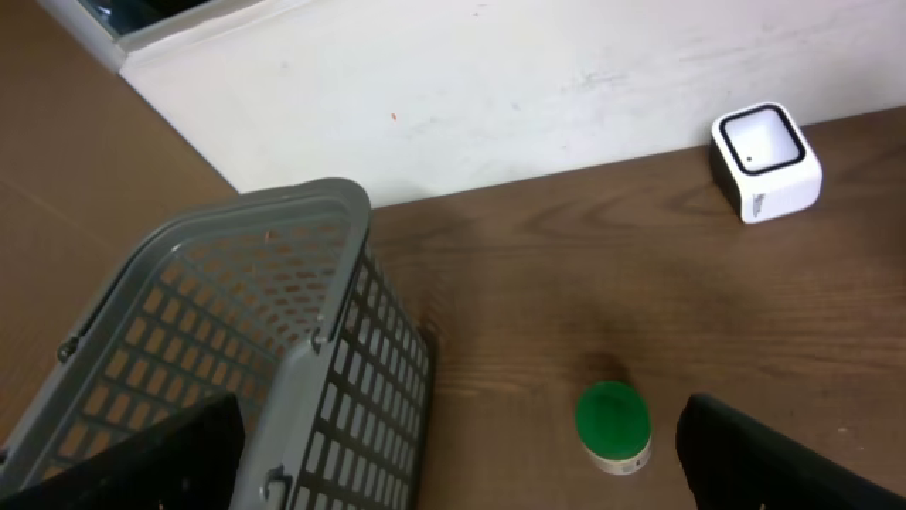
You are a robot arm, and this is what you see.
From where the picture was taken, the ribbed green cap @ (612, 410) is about 415 mm away.
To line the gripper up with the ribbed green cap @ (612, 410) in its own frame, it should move 141 mm right and 236 mm down.
